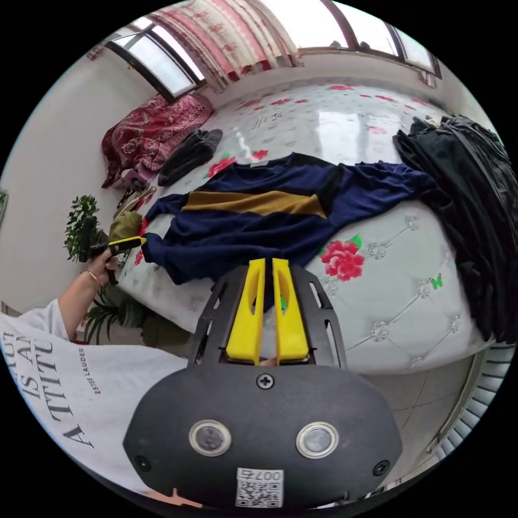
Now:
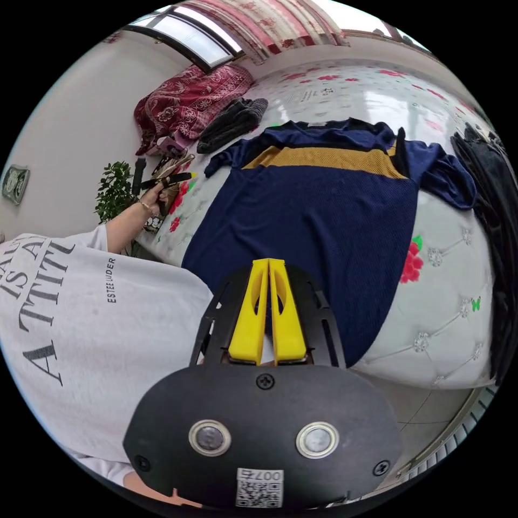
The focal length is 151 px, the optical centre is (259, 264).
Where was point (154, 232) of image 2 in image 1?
[120, 266]
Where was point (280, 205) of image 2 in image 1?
[228, 231]
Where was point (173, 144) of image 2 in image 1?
[136, 177]
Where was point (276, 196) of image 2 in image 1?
[225, 223]
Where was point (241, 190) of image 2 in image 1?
[195, 220]
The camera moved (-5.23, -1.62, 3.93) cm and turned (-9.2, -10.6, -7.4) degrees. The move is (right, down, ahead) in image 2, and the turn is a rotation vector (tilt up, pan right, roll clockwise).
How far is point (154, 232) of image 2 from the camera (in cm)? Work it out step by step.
Match in image 1: (120, 266)
Lens distortion: too large to triangulate
Estimated depth ~ 83.3 cm
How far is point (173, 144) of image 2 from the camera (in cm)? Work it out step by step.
Match in image 1: (136, 177)
Lens distortion: too large to triangulate
Estimated depth ~ 103.0 cm
